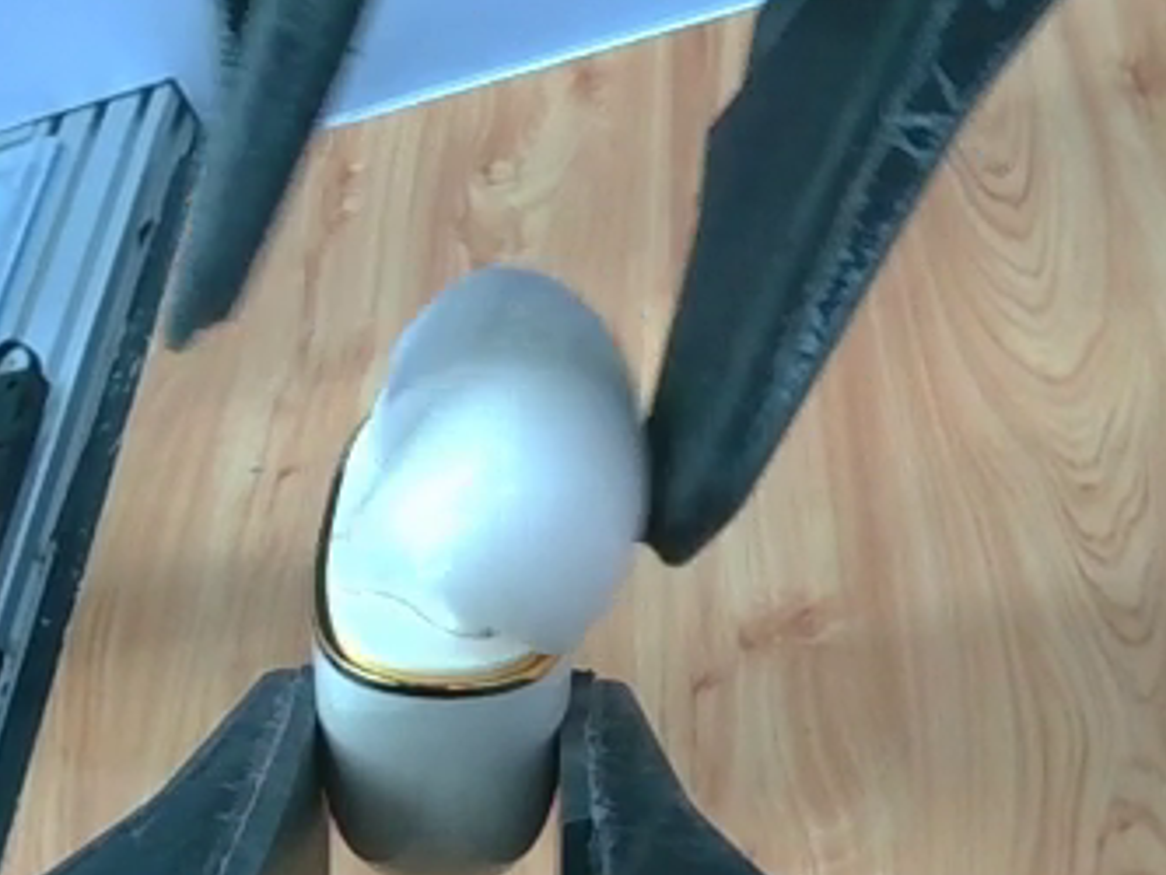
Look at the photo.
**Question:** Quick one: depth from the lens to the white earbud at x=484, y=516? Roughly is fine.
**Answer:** 12 cm

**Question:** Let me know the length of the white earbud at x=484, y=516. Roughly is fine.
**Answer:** 5 cm

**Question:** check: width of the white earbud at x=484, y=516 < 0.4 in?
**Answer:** no

